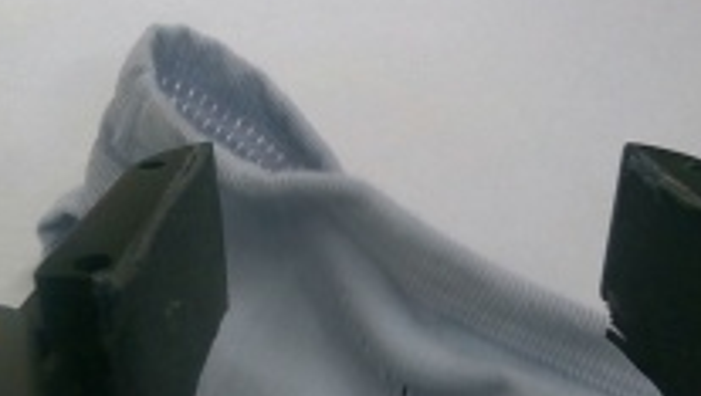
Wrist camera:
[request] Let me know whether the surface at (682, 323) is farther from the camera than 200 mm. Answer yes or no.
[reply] No
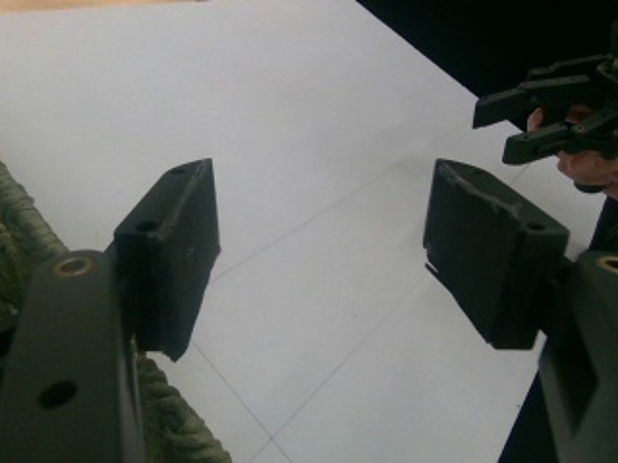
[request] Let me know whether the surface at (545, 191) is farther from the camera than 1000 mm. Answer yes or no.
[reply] No
